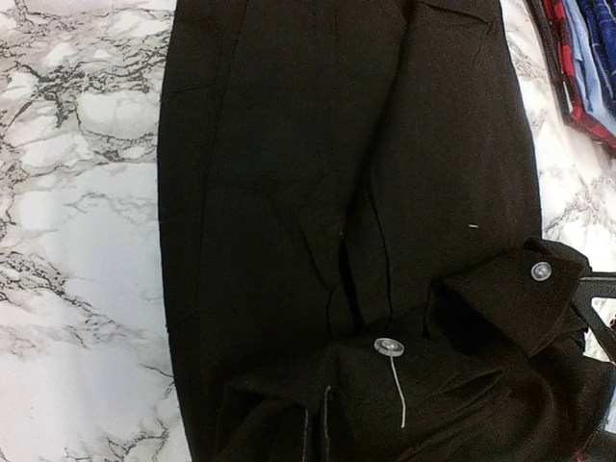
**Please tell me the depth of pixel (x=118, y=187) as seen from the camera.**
In camera coordinates, pixel (x=118, y=187) has a depth of 0.12 m.

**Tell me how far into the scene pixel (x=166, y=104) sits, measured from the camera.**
Pixel (x=166, y=104) sits 0.12 m from the camera.

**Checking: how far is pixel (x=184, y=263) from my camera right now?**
From the viewpoint of this photo, pixel (x=184, y=263) is 0.12 m away.

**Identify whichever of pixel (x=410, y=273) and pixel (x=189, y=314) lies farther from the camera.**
Comparing pixel (x=410, y=273) with pixel (x=189, y=314), the object at greater depth is pixel (x=410, y=273).

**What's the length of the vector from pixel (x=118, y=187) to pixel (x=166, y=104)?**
The real-world distance between pixel (x=118, y=187) and pixel (x=166, y=104) is approximately 0.04 m.

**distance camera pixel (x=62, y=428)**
The camera is separated from pixel (x=62, y=428) by 0.10 m.

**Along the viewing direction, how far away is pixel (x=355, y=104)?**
The distance between the lens and pixel (x=355, y=104) is 0.15 m.

